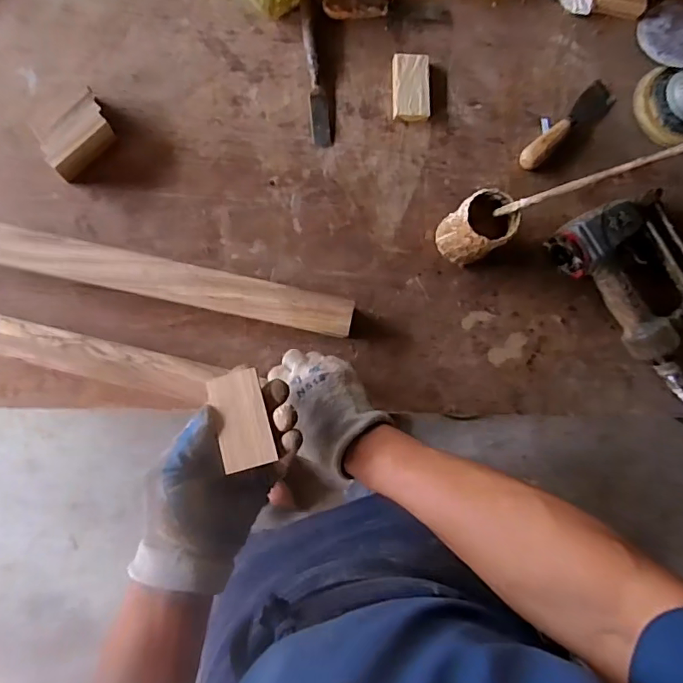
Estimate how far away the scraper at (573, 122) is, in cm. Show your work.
Endpoints: (522, 169), (607, 87)
True size ≈ 15.7 cm
Size in the image = √((607 - 522)² + (169 - 87)²) = 118 px
Focal length ≈ 500 px
Depth = focal length × true size / size in the image = 500 × 15.7 / 118 = 66.5 cm
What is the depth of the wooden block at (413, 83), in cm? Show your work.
Endpoints: (410, 54), (411, 121)
True size ≈ 8.8 cm
Size in the image = √((411 - 410)² + (121 - 54)²) = 67 px
Depth = focal length × true size / size in the image = 500 × 8.8 / 67 = 65.7 cm
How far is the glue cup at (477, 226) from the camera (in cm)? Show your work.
Endpoints: (436, 249), (512, 199)
True size ≈ 10.9 cm
Size in the image = √((512 - 436)² + (249 - 199)²) = 91 px
Depth = focal length × true size / size in the image = 500 × 10.9 / 91 = 59.9 cm
